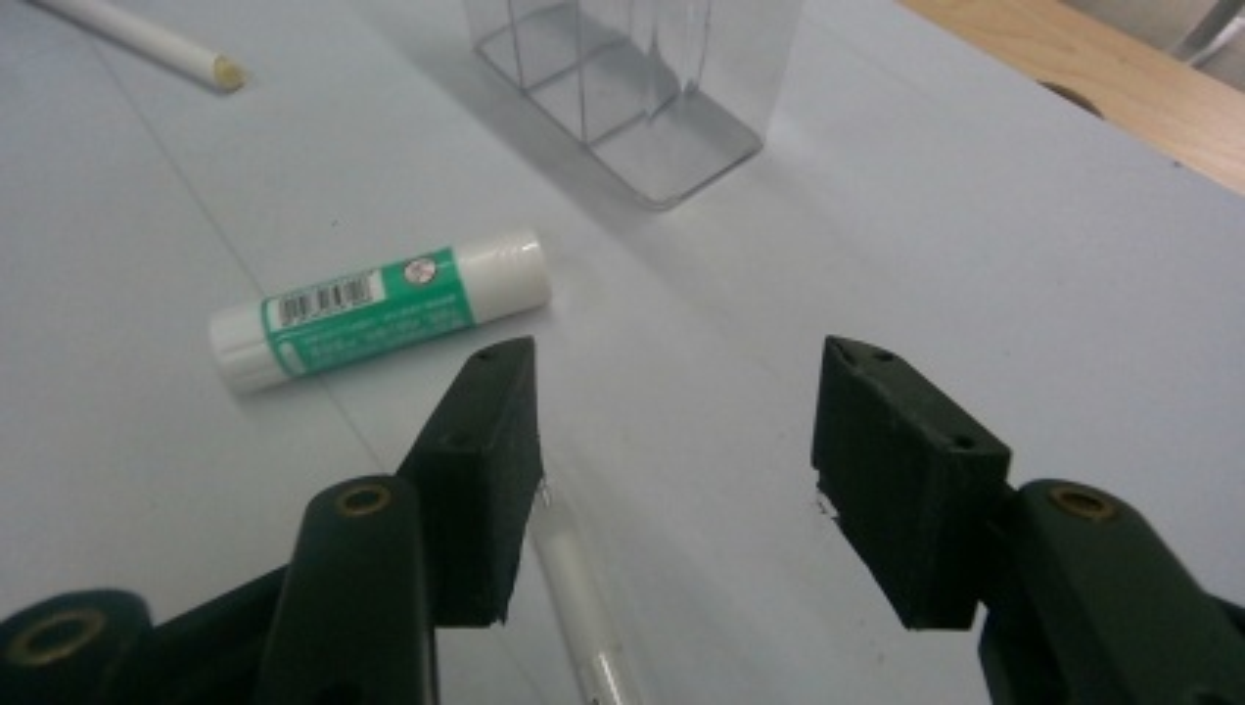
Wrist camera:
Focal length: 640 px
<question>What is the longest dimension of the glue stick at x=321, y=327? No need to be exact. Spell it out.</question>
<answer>ten centimetres</answer>
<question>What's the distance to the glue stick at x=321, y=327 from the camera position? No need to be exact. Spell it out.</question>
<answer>eighteen centimetres</answer>
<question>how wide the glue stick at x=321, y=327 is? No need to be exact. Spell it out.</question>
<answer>two centimetres</answer>
